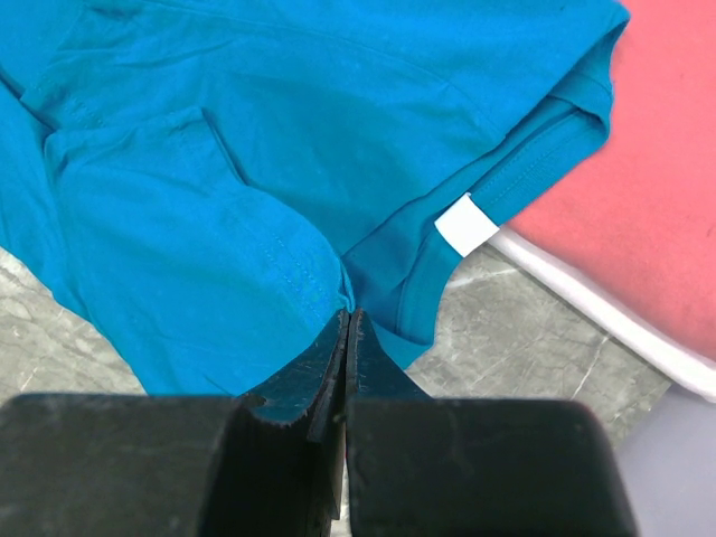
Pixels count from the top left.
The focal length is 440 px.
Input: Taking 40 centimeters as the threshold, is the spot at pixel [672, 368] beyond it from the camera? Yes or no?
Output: no
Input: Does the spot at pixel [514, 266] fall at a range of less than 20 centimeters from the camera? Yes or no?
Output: no
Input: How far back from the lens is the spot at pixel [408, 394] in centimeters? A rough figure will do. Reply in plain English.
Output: Depth: 8 centimeters.
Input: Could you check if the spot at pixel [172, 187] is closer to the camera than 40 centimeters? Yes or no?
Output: yes
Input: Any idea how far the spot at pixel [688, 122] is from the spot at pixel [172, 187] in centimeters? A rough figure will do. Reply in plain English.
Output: It comes to 26 centimeters.
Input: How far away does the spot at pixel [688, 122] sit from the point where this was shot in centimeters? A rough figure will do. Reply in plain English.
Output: I'd say 21 centimeters.
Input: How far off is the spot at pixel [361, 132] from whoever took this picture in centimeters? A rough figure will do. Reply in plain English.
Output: Roughly 21 centimeters.
